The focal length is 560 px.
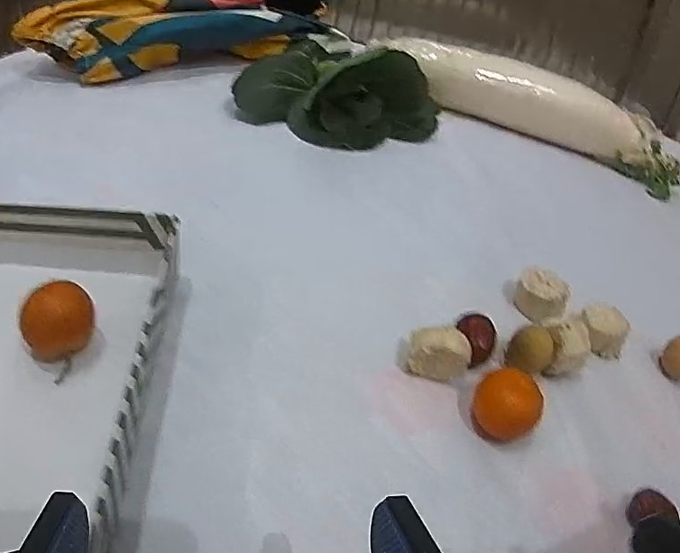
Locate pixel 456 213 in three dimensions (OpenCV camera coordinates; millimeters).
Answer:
(79, -44, 370)

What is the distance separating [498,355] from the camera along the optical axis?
0.896 feet

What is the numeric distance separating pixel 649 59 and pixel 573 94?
0.330 meters

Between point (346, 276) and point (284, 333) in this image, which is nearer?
point (284, 333)

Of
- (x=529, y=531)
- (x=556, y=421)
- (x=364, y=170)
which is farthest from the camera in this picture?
(x=364, y=170)

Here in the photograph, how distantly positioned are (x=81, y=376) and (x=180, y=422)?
1.83 inches

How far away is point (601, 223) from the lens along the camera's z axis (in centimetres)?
42.2

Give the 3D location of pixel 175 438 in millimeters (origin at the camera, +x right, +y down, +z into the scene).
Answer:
(-62, 61, 197)

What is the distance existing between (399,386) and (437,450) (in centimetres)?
3.5

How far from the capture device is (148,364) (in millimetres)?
198

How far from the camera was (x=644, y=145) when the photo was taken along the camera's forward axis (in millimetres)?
505

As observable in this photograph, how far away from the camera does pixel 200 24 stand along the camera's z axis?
45.4cm

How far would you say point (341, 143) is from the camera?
1.337ft

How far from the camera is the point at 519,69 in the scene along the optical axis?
491mm

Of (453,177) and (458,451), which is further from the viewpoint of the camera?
(453,177)

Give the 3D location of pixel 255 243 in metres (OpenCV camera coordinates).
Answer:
(-0.045, -0.018, 0.299)

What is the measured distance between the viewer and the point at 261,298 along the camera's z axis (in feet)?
0.876

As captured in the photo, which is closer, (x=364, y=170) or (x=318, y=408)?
(x=318, y=408)

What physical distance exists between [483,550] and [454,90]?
41.4cm

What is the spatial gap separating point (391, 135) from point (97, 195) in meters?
0.234

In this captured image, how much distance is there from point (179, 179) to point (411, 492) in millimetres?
235

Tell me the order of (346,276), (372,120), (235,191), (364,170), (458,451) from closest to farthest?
(458,451) → (346,276) → (235,191) → (364,170) → (372,120)

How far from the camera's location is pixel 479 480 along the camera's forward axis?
0.213 meters
